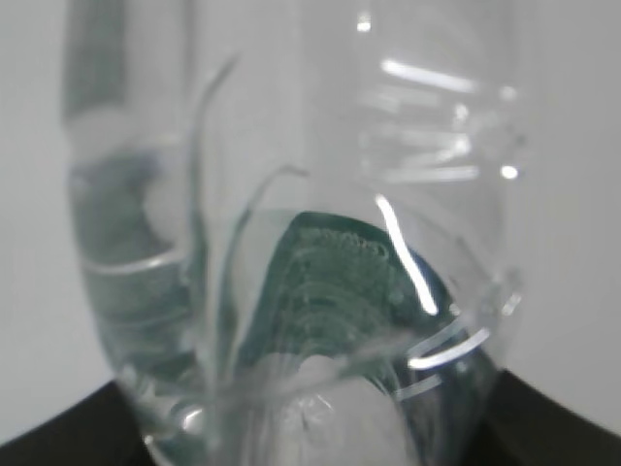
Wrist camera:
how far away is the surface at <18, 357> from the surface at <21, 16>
~209 mm.
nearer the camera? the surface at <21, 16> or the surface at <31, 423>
The surface at <21, 16>.
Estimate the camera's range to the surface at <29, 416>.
~319 mm.
